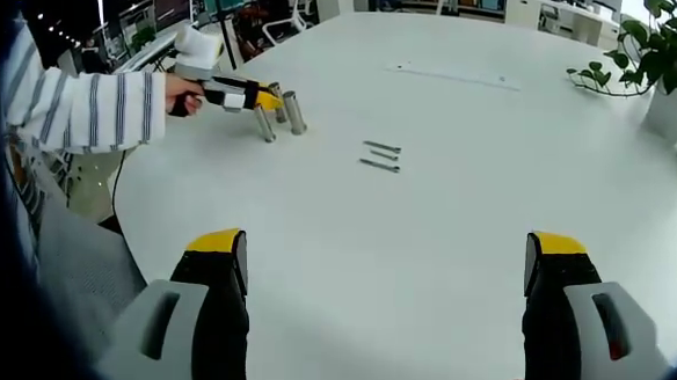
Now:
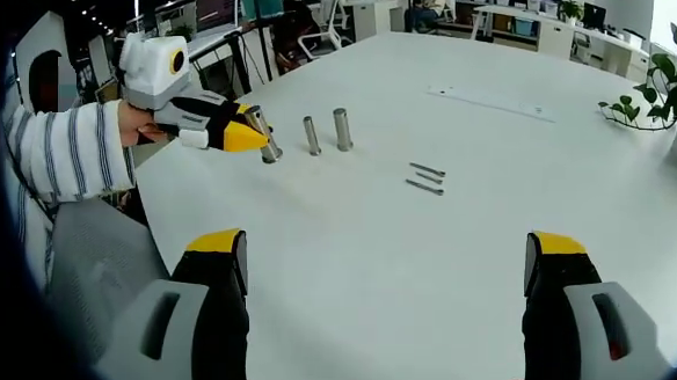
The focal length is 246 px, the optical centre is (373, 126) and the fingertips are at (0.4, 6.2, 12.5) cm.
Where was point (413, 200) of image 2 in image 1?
[366, 180]
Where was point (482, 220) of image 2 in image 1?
[442, 197]
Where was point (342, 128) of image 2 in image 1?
[293, 110]
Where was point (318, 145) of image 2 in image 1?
[271, 131]
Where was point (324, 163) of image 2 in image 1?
[275, 148]
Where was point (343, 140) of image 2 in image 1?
[296, 124]
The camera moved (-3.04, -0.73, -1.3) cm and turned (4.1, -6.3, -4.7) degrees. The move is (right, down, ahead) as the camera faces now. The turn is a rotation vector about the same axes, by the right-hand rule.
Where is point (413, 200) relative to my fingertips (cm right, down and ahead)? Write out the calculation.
Same point in image 1: (366, 180)
Lens distortion: small
Without the rotation = (366, 180) rotated by (-4.1, 6.3, 4.7) degrees = (388, 199)
Shift in x = 388 - 413 = -25 px
Pixels from centre = 388 - 373 = 15 px
Depth = (focal length × move right - pixels from centre × move ahead) / shift = (246 × (-3.04) - 15 × (-1.3)) / (-25) = (-747.84 - (-19.5)) / (-25) = -728.34 / (-25) = 29.1 cm
Right of the camera ≈ 4.9 cm
Down from the camera ≈ 9.2 cm
Offset = (right, down, depth) - fingertips = (4.9, 9.2, 29.1) - (0.4, 6.2, 12.5) = (4.5, 3.0, 16.6) cm
Would the fingertips close on that exact spot? no
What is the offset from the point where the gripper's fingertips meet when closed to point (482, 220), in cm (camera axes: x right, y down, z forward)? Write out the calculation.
Same point in image 1: (442, 197)
Lens distortion: too large to triangulate
Estimated depth ≈ 24.4 cm
Right of the camera ≈ 12.4 cm
Down from the camera ≈ 10.7 cm
Offset = (right, down, depth) - fingertips = (12.4, 10.7, 24.4) - (0.4, 6.2, 12.5) = (12.0, 4.5, 11.9) cm
Would the fingertips close on that exact spot? no
